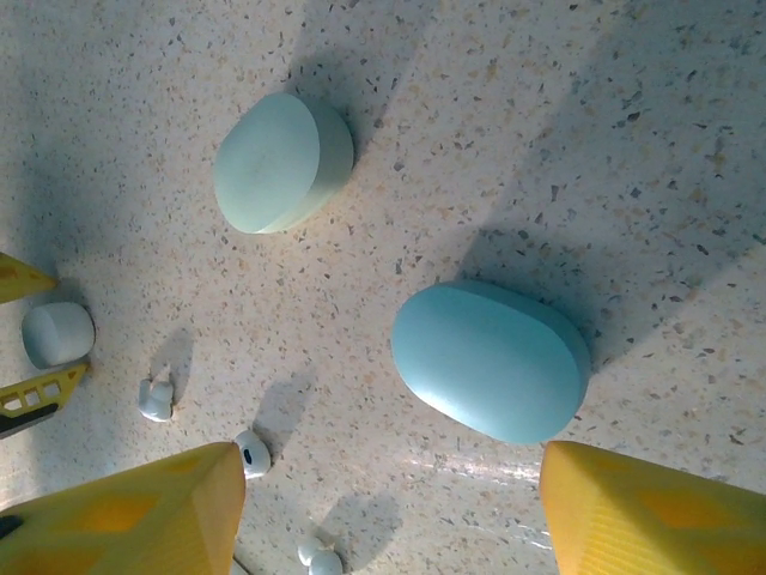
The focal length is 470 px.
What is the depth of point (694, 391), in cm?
12.8
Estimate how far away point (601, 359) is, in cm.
14.0
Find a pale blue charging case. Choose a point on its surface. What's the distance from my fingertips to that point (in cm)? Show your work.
Where the fingertips would meet: pixel (391, 466), depth ~ 9.3 cm
Pale blue charging case: pixel (491, 356), depth ~ 13.3 cm
Forward = object depth - fingertip depth = 13.3 - 9.3 = 4.0 cm
Right of the fingertips ~ 2.9 cm
Down from the fingertips ~ -1.6 cm
Total distance = sqrt(forward**2 + right**2 + down**2) = sqrt(4.0**2 + 2.9**2 + (-1.6)**2) = 5.2 cm
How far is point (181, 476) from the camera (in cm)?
7.5
